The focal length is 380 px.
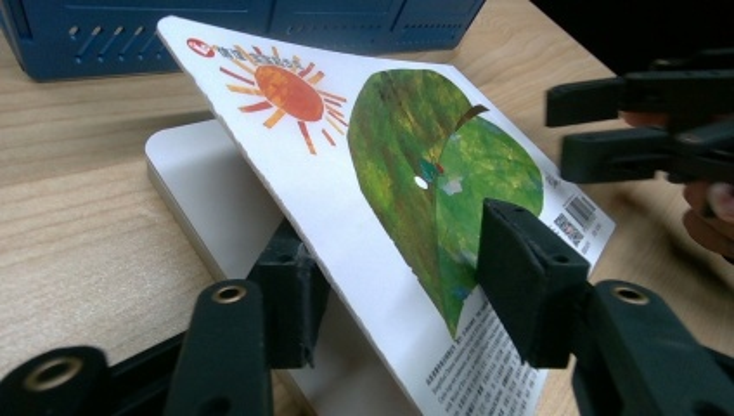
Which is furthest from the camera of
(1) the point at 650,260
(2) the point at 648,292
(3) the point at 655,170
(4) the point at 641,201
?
(4) the point at 641,201

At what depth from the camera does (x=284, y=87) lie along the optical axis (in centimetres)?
10.1

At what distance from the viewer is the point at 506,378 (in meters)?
0.088

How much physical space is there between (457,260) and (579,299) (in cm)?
3.3

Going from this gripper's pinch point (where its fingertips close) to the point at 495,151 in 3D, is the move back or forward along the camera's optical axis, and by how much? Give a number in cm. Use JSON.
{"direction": "forward", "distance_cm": 6.3}

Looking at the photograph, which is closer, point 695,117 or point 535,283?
point 535,283

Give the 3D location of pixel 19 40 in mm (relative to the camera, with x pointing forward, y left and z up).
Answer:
(113, 105, 51)

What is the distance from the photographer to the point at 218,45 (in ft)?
0.301

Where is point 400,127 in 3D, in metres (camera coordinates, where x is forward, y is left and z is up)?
(0.142, -0.013, 0.030)

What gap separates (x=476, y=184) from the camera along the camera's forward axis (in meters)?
0.148

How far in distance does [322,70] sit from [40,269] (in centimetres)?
10.1

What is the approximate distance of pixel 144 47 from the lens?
0.138 m

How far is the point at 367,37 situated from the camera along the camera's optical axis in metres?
0.212

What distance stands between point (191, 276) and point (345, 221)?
0.190 ft

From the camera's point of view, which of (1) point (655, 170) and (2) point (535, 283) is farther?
(1) point (655, 170)

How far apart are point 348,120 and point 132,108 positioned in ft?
0.271

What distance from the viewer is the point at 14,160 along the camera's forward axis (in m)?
0.109

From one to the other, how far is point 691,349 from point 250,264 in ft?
0.287

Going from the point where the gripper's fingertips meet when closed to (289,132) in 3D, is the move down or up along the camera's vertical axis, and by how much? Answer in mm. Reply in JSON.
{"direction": "up", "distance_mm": 25}

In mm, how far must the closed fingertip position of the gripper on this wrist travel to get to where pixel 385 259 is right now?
30

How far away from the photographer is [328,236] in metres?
0.077

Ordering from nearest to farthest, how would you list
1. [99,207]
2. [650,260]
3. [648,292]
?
[648,292] < [99,207] < [650,260]

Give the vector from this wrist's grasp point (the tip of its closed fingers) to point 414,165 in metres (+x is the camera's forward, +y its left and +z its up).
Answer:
(0.018, -0.007, 0.022)

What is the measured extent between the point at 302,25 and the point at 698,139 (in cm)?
17.9

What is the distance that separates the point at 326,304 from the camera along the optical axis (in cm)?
8.9

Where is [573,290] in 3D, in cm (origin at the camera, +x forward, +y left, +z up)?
(7.0, -3.9, -1.5)

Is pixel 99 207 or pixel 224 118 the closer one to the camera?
pixel 224 118
